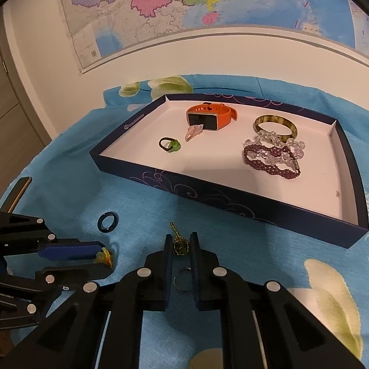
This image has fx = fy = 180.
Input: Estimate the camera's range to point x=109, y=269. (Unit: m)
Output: 0.115 metres
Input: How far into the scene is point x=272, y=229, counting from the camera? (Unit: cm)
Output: 12.1 centimetres
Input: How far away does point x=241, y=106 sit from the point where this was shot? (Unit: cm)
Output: 24.3 centimetres
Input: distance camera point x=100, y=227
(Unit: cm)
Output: 15.2 centimetres
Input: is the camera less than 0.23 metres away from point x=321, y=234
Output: yes
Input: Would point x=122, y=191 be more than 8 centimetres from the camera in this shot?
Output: yes
